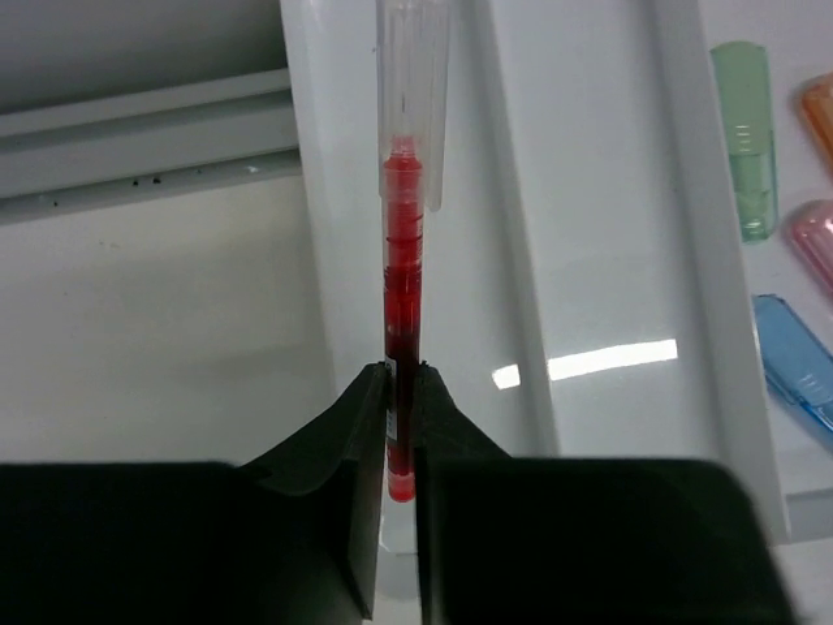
Keeping the red pen near column 411, row 26 visible while masking the pink highlighter near column 811, row 227, from which side of the image should a card slide in: left or right? -> Right.
Someone named the side of the pink highlighter near column 811, row 227 that the red pen near column 411, row 26 is on and got it wrong. Which side did they name, left or right? -> Right.
